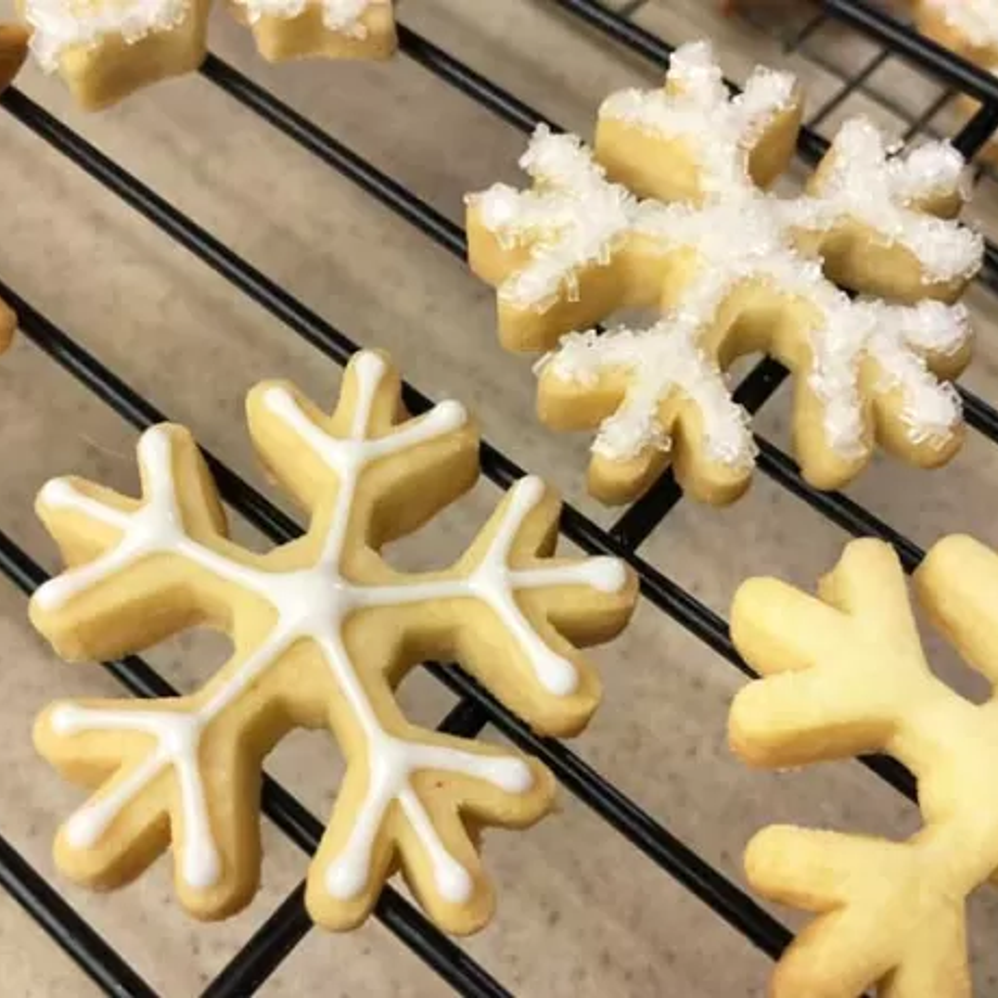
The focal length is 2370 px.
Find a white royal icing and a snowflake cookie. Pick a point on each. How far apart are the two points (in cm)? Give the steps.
White royal icing: pixel (322, 628), depth ≈ 26.9 cm
Snowflake cookie: pixel (317, 654), depth ≈ 26.9 cm
Offset across the image ≈ 0.3 cm
Depth offset = 26.9 − 26.9 = 0.0 cm
Distance = √(offset across the image² + depth offset²) = √(0.3² + 0.0²) = 0.3 cm
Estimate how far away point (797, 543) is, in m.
0.33
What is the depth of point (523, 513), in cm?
28.0
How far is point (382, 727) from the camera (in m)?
0.26
